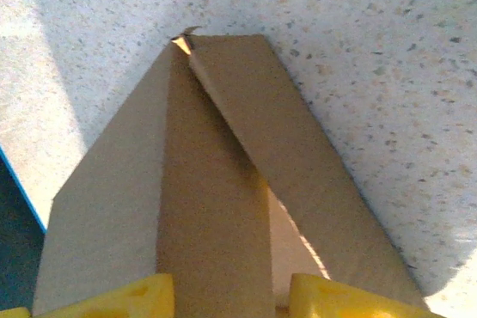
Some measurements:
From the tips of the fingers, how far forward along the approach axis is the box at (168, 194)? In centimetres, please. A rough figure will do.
3 centimetres.
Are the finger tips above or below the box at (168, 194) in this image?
Below.
